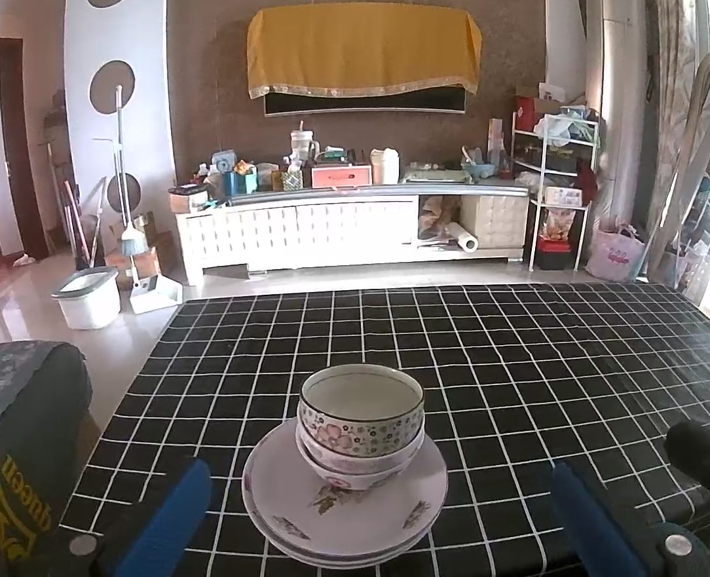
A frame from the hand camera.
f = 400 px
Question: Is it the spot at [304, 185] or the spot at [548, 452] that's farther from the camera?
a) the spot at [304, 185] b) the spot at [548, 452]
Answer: a) the spot at [304, 185]

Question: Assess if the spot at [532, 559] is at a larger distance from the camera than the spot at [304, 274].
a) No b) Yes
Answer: a) No

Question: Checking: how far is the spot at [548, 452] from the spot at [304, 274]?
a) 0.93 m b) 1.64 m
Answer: b) 1.64 m

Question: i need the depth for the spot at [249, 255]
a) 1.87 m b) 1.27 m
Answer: a) 1.87 m

